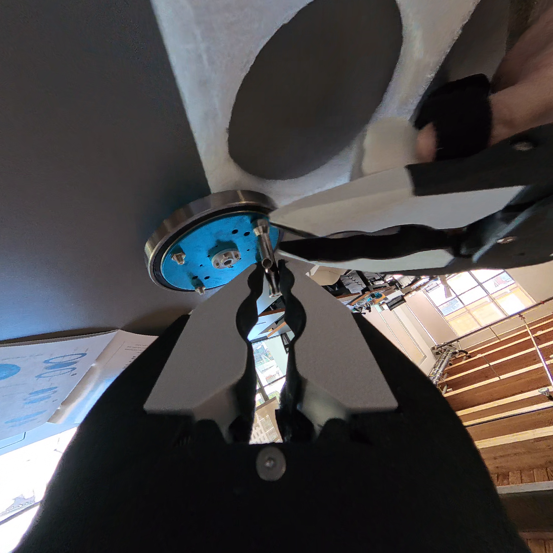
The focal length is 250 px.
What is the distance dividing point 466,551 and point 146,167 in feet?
0.513

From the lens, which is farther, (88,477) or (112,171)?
(112,171)

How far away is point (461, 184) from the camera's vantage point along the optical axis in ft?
0.322

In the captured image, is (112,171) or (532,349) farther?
(532,349)

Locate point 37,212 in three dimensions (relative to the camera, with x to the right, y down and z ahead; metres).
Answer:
(-0.108, -0.028, 0.115)

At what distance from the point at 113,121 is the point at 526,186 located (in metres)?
0.161

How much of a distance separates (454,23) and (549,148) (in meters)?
0.101

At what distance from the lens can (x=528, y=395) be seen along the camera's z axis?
369.0 cm

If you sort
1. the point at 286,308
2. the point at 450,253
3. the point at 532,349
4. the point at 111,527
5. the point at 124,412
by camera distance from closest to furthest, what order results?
1. the point at 111,527
2. the point at 124,412
3. the point at 286,308
4. the point at 450,253
5. the point at 532,349

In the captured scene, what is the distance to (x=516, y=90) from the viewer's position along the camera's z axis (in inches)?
4.40

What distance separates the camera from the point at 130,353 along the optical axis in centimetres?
27.5

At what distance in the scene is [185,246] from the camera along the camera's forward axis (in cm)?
14.5

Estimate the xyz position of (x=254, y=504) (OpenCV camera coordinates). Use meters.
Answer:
(-0.004, 0.040, 0.043)

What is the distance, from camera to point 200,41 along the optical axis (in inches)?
3.70

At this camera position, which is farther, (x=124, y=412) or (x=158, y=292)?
(x=158, y=292)

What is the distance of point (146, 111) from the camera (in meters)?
0.104

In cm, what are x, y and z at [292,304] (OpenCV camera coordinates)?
(0.6, 1.2, 10.2)

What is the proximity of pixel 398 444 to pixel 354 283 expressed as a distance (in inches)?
184.05

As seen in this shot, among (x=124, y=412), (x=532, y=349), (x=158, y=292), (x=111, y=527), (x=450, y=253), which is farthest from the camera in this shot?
(x=532, y=349)

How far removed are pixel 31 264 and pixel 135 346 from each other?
0.155 metres

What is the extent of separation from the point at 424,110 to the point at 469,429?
5356mm

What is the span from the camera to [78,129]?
0.321 ft

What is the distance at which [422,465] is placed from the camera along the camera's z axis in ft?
0.169
